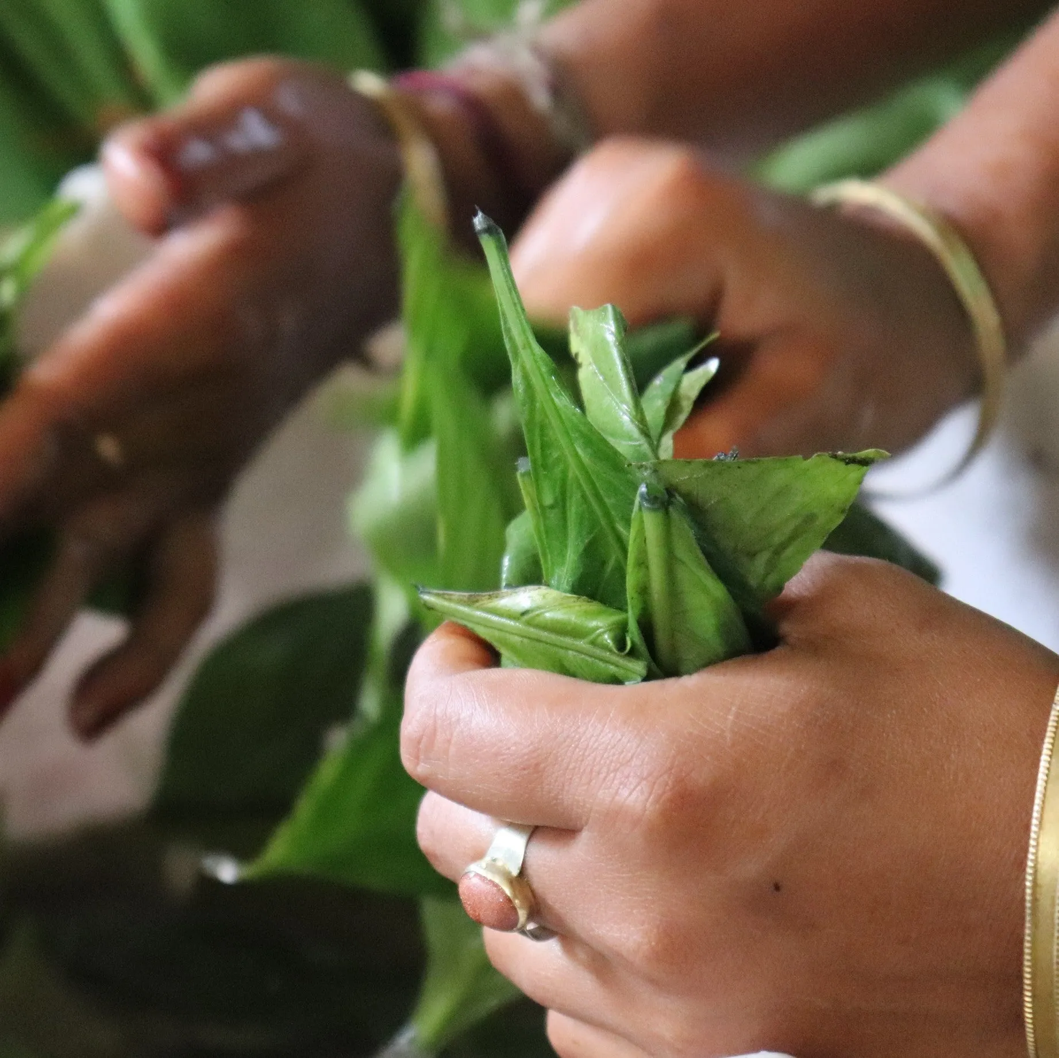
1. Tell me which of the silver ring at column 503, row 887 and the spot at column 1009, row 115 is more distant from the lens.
the spot at column 1009, row 115
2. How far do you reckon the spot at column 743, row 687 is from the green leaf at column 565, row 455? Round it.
5 centimetres
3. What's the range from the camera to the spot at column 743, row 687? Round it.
29 centimetres
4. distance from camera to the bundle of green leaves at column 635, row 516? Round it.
27 centimetres
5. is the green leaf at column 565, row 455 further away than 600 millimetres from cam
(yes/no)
no
